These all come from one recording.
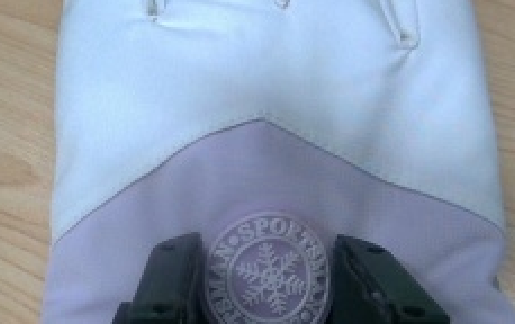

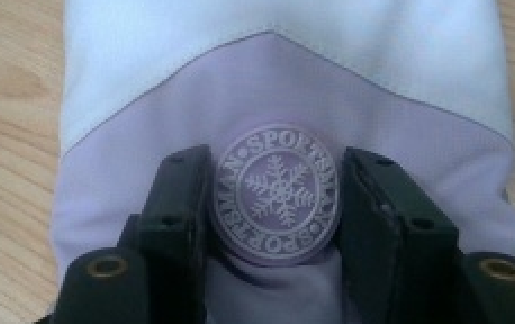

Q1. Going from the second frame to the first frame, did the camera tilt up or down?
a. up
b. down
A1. a

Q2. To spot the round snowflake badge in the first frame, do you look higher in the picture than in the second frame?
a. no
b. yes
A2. a

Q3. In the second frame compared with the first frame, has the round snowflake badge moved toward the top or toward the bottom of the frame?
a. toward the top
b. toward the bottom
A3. a

